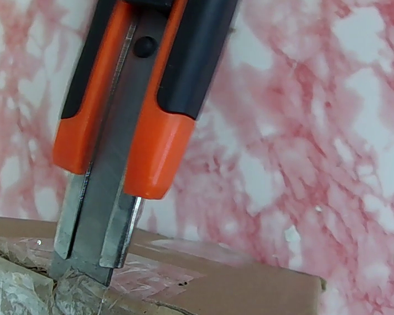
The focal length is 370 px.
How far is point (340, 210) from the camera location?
21.7 cm

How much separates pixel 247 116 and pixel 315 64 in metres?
0.06

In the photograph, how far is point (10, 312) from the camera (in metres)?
0.08

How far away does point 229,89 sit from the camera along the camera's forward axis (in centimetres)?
25.7

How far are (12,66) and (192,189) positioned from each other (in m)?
0.24

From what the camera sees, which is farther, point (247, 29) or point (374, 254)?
point (247, 29)

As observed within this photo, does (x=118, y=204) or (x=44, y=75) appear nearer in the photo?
(x=118, y=204)

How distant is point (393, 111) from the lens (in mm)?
217

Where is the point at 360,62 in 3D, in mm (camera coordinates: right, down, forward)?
(112, -66, 231)

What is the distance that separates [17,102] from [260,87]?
22.7cm

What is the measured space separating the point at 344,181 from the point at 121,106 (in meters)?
0.18

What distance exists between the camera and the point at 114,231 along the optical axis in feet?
0.27

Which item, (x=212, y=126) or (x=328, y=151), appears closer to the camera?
(x=328, y=151)

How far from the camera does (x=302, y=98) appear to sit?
0.24m

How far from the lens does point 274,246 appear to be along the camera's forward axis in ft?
0.74

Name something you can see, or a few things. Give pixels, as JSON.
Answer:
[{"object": "orange-and-black utility knife", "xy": [158, 71]}]

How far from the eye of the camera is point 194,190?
250 mm

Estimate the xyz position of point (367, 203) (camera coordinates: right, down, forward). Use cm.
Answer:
(10.6, 2.6, 21.2)
